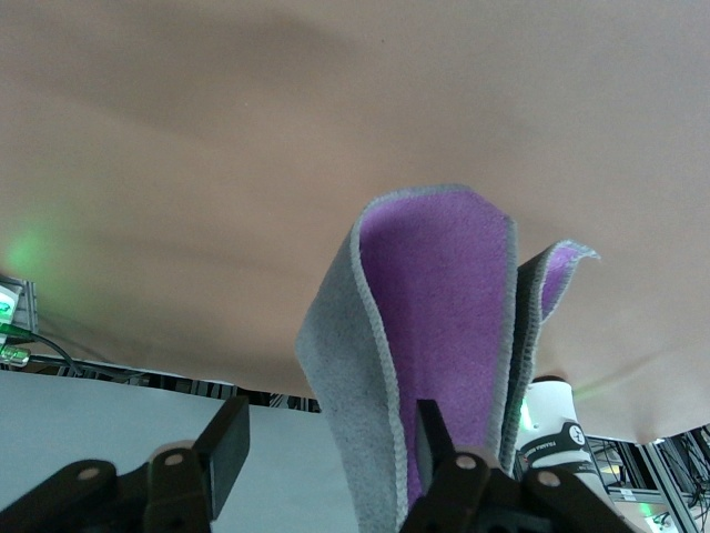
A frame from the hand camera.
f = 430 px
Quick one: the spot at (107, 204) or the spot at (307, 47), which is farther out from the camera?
The spot at (107, 204) sits farther back.
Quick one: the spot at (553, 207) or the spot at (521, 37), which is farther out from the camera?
The spot at (553, 207) sits farther back.
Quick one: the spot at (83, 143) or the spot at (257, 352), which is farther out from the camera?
The spot at (257, 352) sits farther back.
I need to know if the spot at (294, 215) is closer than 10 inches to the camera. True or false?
False
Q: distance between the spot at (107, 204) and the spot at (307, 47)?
Approximately 11.0 inches.
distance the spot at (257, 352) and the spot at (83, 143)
approx 16.4 inches
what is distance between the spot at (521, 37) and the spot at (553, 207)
I'd say 8.5 inches.
